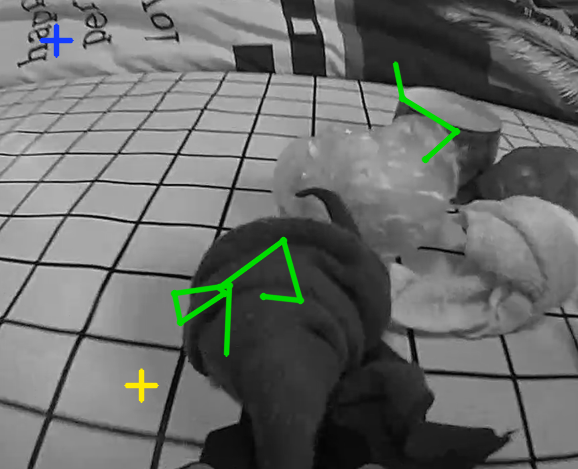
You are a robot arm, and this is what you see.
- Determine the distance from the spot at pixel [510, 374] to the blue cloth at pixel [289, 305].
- 4.3 inches
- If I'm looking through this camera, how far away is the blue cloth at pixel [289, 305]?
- 4.1 inches
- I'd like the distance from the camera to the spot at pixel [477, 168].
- 9.0 inches
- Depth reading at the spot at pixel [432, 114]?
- 8.9 inches
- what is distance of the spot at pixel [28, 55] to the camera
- 16.5 inches
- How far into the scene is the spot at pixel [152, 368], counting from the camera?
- 5.6 inches
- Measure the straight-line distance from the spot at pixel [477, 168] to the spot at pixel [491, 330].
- 4.3 inches
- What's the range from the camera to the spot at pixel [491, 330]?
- 6.3 inches
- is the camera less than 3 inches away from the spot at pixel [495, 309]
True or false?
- false
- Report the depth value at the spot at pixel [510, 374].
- 5.8 inches
